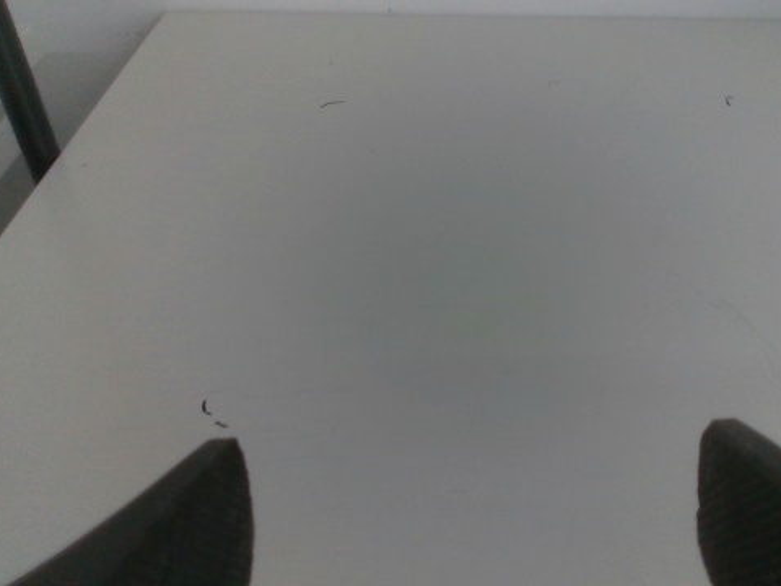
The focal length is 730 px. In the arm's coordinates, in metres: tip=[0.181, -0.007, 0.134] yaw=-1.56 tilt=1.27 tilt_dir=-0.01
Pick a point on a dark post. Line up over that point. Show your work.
Dark post: at (10, 90)
Going straight down, the gripper lands: below the image
Offset right in the image ≈ -0.232 m
Offset up in the image ≈ 0.302 m
Image right, in the arm's axes = (cos(yaw), sin(yaw)) = (cos(-1.56), sin(-1.56)) = (0.011, -1.000)
Image up, in the arm's axes = (-sin(yaw), cos(yaw)) = (1.000, 0.011)
Move = offset right * image right + offset up * image up = -0.232 * (0.011, -1.000) + 0.302 * (1.000, 0.011) = (0.299, 0.235) m
Goal = tip + move = (0.181, -0.007) + (0.299, 0.235) = (0.480, 0.228) m
Length of the move = sqrt(0.299^2 + 0.235^2) = 0.380 m
Already lined up (within 0.02 m)? 0.380 >= 0.02, so no
